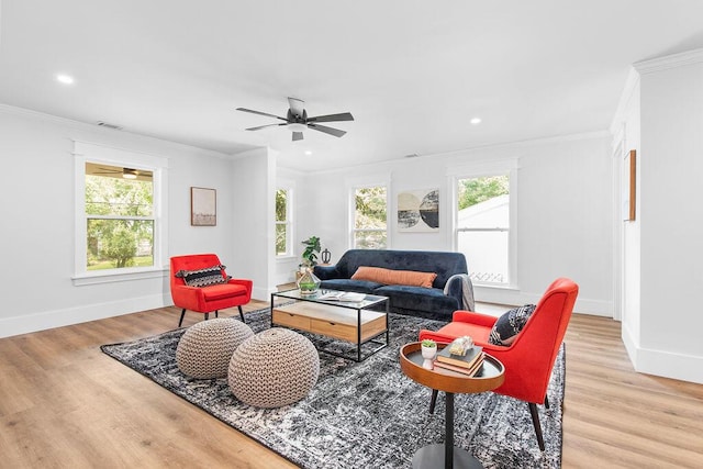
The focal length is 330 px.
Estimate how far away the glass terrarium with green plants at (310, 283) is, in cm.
394.5
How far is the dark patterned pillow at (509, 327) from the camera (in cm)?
204.7
